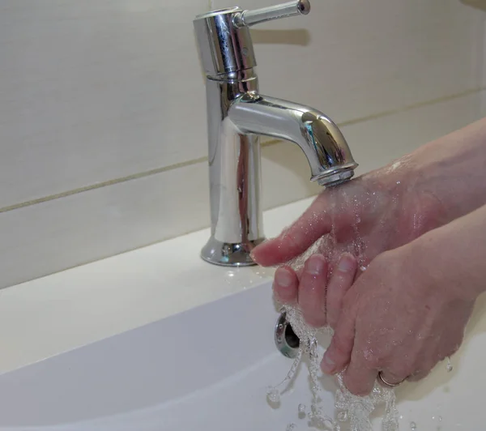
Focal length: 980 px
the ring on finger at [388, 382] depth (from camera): 740mm.
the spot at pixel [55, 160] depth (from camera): 799mm.
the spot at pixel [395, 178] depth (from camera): 789mm.
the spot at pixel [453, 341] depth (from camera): 741mm.
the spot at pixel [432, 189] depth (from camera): 782mm.
